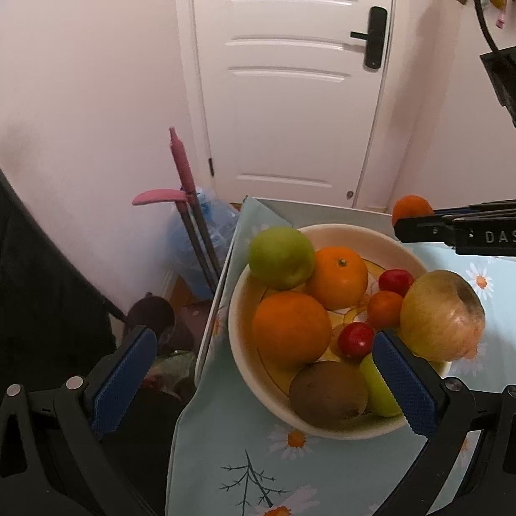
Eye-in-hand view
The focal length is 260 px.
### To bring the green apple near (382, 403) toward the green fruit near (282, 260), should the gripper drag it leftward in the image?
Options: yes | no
yes

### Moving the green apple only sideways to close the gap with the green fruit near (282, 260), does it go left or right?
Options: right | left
left

